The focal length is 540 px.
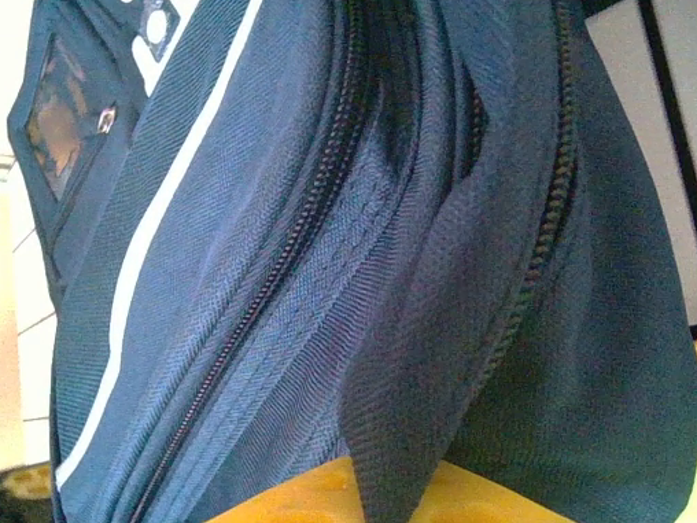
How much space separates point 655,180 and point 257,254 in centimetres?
10.8

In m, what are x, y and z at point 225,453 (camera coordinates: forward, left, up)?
(0.150, 0.034, -0.054)

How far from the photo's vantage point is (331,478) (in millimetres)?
79

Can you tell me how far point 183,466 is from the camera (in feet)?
0.527

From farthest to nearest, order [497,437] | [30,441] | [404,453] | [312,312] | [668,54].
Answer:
1. [30,441]
2. [668,54]
3. [312,312]
4. [497,437]
5. [404,453]

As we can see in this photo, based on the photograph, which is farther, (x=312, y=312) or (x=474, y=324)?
(x=312, y=312)

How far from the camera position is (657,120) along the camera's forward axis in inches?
5.66

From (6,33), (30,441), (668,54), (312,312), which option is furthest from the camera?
(30,441)

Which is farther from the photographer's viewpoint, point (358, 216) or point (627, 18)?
point (627, 18)

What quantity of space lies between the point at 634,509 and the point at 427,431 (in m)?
0.059

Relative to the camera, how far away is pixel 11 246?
0.660m

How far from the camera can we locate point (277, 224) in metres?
0.113

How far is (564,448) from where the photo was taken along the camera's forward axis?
9.4 cm

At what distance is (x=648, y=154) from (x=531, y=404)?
0.091 m

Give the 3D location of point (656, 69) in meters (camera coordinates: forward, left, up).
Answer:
(0.144, -0.083, 0.052)

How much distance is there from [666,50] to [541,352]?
102mm

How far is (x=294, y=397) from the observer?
12.9 centimetres

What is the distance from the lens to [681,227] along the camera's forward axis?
139 mm

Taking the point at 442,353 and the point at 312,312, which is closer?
the point at 442,353

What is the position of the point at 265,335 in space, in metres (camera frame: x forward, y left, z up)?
(0.128, 0.019, -0.018)

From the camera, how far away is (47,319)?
0.553 m

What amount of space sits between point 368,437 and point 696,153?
0.397 feet
